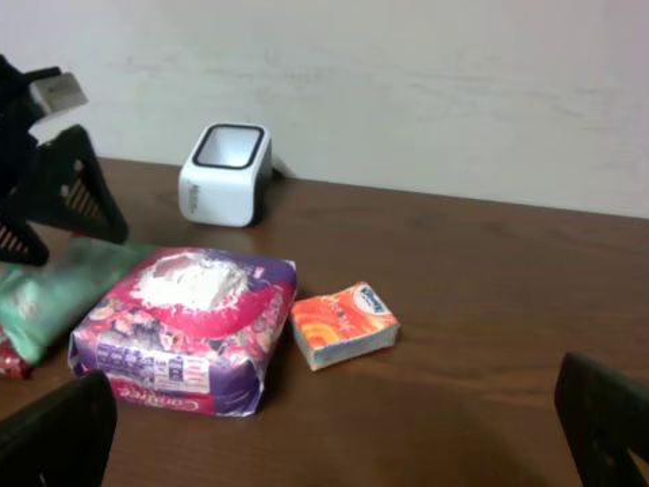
Question: Is the gripper located left or right of the teal packet in the camera view? Answer in JSON.
Answer: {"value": "right"}

Question: what side of the white barcode scanner is the gripper on, horizontally speaking, in this image? Answer in JSON.
Answer: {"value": "right"}

Question: which direction in depth does the white barcode scanner travel to get to the teal packet: farther from the camera or closer to it? Answer in JSON.
Answer: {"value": "closer"}

Question: To be placed on the white barcode scanner, does the teal packet have to go down or up in the frame? Answer in JSON.
Answer: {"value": "up"}

